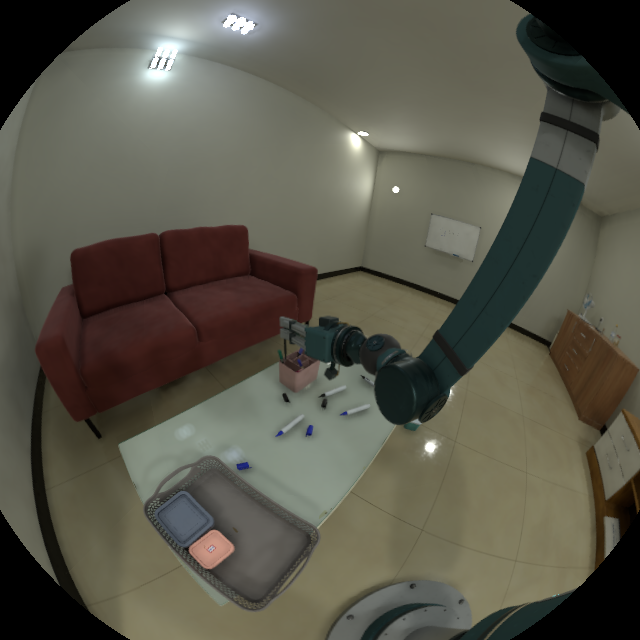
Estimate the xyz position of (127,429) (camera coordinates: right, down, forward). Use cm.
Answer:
(-104.1, 59.2, 79.1)

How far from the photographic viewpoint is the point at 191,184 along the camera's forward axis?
1.48 metres

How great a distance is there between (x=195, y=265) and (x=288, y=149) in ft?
5.86

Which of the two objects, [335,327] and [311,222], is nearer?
[335,327]

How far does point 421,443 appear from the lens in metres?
1.05

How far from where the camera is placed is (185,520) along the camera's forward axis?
280 millimetres

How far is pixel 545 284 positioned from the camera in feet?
7.71

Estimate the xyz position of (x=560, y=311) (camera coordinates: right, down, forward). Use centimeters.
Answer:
(410.5, -14.5, 223.4)

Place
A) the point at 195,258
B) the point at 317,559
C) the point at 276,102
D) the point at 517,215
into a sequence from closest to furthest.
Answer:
the point at 517,215
the point at 317,559
the point at 195,258
the point at 276,102

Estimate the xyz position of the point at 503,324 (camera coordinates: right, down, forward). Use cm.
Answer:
(21.9, 0.5, 20.5)

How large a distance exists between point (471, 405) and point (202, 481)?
1714 millimetres

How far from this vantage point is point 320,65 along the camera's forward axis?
108.9 cm

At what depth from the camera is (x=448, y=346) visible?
0.28 metres

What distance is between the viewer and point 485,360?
6.308 ft

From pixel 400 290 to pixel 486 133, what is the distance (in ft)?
9.49

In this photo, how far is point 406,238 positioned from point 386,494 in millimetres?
4016

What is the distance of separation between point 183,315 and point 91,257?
0.77 meters

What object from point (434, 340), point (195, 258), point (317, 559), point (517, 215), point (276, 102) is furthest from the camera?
point (276, 102)

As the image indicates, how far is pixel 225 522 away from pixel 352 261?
4268mm

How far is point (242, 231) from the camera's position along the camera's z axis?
1701 millimetres

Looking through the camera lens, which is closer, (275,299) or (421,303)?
(275,299)

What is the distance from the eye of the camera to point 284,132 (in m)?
1.90

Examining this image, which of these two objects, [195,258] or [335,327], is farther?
[195,258]
